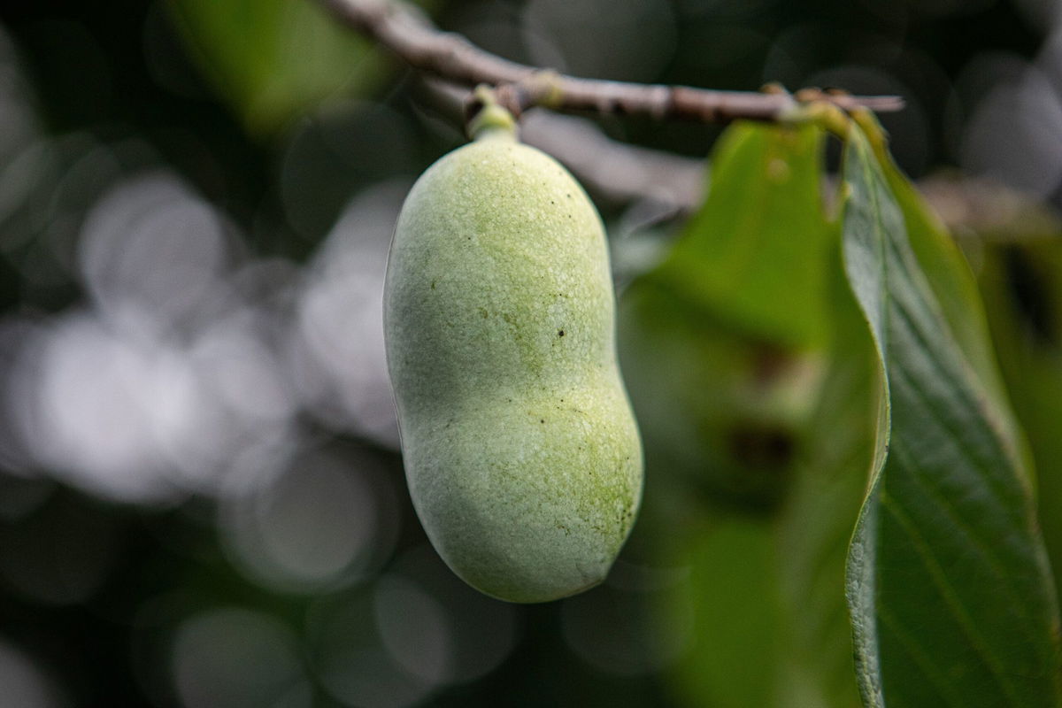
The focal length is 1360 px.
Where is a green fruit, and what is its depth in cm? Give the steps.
Location: (511, 369)
Edge pixels: (487, 111), (542, 599)
Span in pixels = sqrt((542 - 487)**2 + (599 - 111)**2) = 491 px
Actual span ~ 10.3 cm
Depth = focal length * actual span / span in pixels = 1360 * 10.3 / 491 = 28.5 cm
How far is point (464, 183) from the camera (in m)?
0.29
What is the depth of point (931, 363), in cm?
32.4
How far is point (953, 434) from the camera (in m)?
0.32
